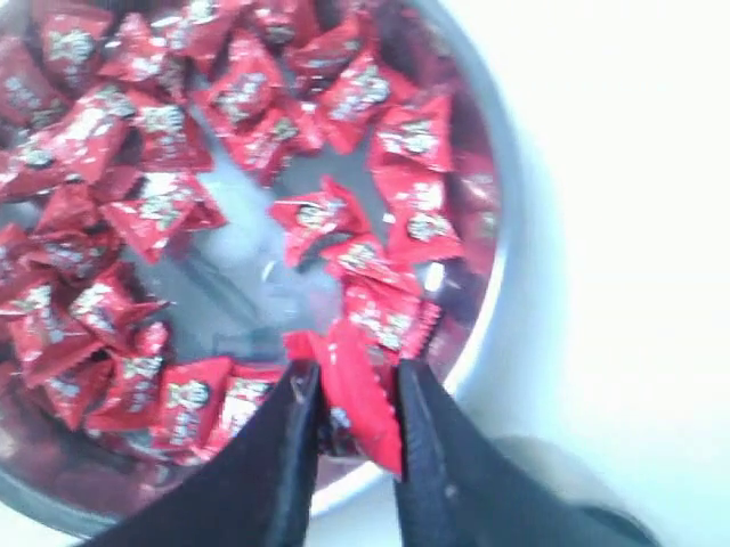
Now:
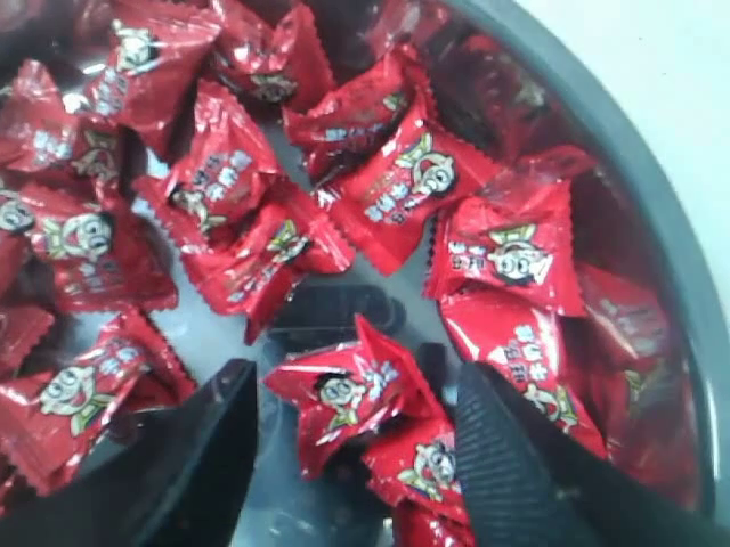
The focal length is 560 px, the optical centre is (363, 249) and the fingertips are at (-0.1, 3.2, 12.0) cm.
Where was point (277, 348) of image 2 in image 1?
[273, 193]
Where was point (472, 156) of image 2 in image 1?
[398, 81]
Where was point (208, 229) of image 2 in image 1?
[237, 121]
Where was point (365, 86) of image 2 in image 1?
[336, 35]
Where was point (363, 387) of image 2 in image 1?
[323, 212]
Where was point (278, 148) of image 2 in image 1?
[280, 74]
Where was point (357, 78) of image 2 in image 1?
[332, 29]
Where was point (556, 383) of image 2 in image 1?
[435, 212]
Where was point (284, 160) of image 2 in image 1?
[283, 82]
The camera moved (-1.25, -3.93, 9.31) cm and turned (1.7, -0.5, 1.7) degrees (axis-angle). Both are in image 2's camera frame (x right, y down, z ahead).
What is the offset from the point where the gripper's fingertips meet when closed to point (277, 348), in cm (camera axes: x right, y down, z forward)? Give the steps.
In image 1: (273, 193)
Lens distortion: small
With the camera's turn undone = (273, 193) rotated by (-1.7, 0.5, -1.7) degrees = (277, 212)
Disparity in y = 212 - 348 = -136 px
Pixels from centre = 212 - 249 = -37 px
Depth = (focal length * move down - pixels from centre * move ahead) / disparity = (560 * (-3.93) - (-37) * 9.31) / (-136) = (-2200.8 - (-344.47)) / (-136) = -1856.33 / (-136) = 13.6 cm
Right of the camera = (x - centre x) * depth / focal length = (277 - 363) * 13.6 / 560 = -2.1 cm
Down from the camera = (y - centre y) * depth / focal length = (348 - 249) * 13.6 / 560 = 2.4 cm
Offset = (right, down, depth) - fingertips = (-2.1, 2.4, 13.6) - (-0.1, 3.2, 12.0) = (-2.0, -0.8, 1.6) cm
Between the fingers? no
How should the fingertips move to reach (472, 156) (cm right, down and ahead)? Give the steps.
In image 1: (398, 81)
Lens distortion: small
With the camera's turn undone = (398, 81) rotated by (-1.7, 0.5, -1.7) degrees = (398, 98)
Disparity in x = 398 - 472 = -74 px
Pixels from centre = 398 - 363 = 35 px
Depth = (focal length * move right - pixels from centre * move ahead) / disparity = (560 * (-1.25) - 35 * 9.31) / (-74) = (-700 - 325.85) / (-74) = -1025.85 / (-74) = 13.9 cm
Right of the camera = (x - centre x) * depth / focal length = (472 - 363) * 13.9 / 560 = 2.7 cm
Down from the camera = (y - centre y) * depth / focal length = (156 - 249) * 13.9 / 560 = -2.3 cm
Offset = (right, down, depth) - fingertips = (2.7, -2.3, 13.9) - (-0.1, 3.2, 12.0) = (2.8, -5.5, 1.9) cm
Between the fingers? no
